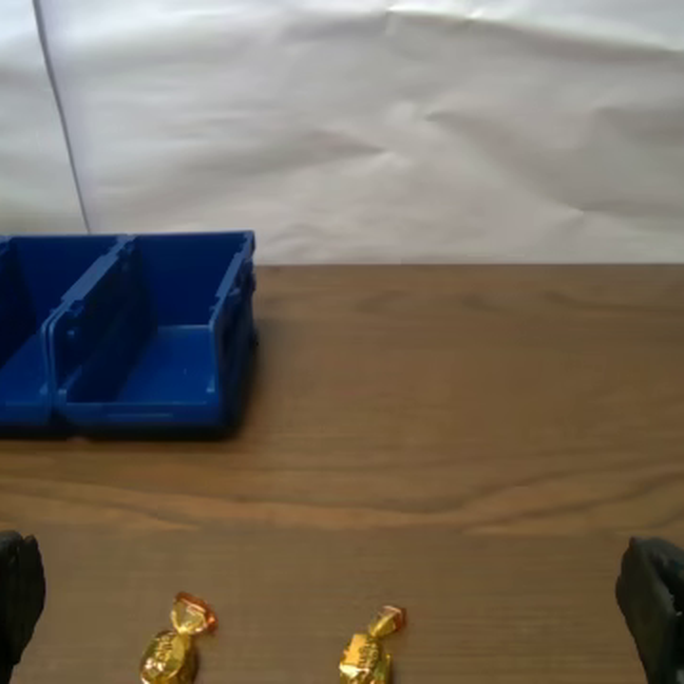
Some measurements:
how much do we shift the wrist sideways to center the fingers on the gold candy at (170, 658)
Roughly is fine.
left: 0.07 m
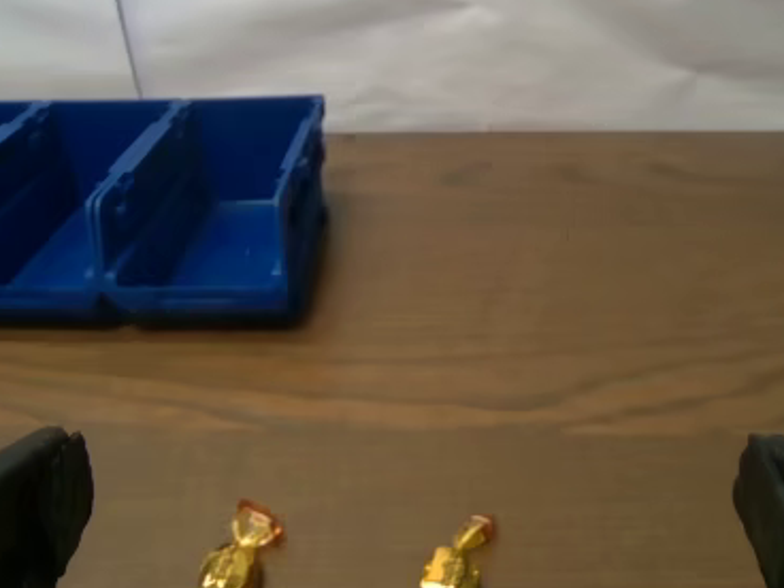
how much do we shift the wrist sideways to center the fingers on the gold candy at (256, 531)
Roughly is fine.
left: 0.07 m
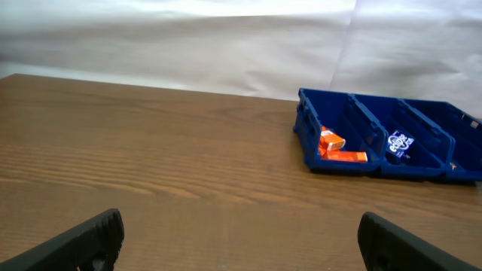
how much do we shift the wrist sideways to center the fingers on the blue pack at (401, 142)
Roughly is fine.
right: 0.25 m
